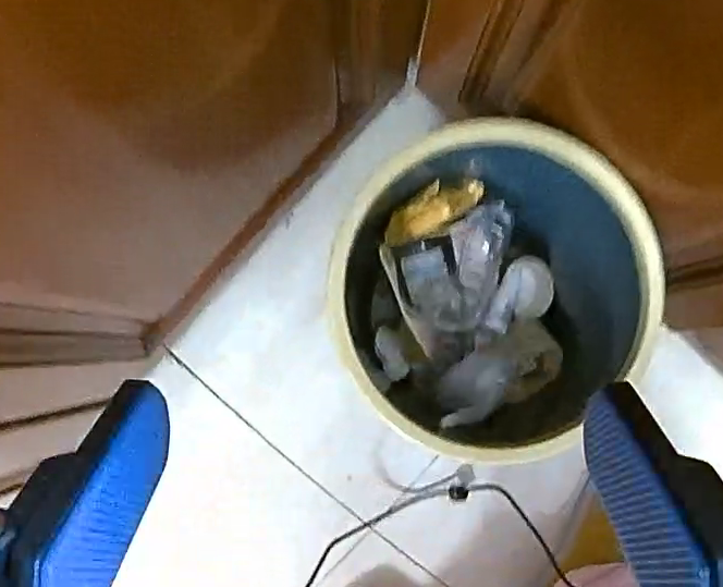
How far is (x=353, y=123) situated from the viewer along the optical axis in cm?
62.4

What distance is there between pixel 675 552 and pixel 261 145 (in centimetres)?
42.2

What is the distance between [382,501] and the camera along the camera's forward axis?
681 mm

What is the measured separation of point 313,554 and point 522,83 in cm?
50.8

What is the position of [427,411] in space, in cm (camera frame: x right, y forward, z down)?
(5.9, 59.7, 10.6)

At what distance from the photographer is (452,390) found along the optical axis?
0.596 m

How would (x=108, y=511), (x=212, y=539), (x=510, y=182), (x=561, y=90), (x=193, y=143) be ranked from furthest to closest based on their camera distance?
(x=212, y=539), (x=510, y=182), (x=561, y=90), (x=193, y=143), (x=108, y=511)

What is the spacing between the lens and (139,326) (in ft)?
1.818

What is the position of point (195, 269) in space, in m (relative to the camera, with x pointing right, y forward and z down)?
(-0.140, 0.558, -0.019)

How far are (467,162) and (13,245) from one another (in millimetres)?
352

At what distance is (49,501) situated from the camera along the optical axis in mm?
82

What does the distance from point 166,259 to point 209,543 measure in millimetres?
354

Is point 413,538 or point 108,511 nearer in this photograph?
point 108,511

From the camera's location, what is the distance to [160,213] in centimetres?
39.9

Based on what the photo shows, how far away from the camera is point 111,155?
0.291 meters

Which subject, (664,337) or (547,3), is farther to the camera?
(664,337)

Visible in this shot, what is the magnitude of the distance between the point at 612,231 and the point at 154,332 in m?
0.410

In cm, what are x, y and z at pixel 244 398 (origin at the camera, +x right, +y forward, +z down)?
(-12.0, 68.3, 10.9)

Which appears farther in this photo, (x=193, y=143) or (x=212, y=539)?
(x=212, y=539)

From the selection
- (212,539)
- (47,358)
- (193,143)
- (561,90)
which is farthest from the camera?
(212,539)

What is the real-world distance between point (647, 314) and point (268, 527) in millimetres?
439

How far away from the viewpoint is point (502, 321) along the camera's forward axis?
1.942 feet

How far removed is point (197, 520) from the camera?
2.214 ft
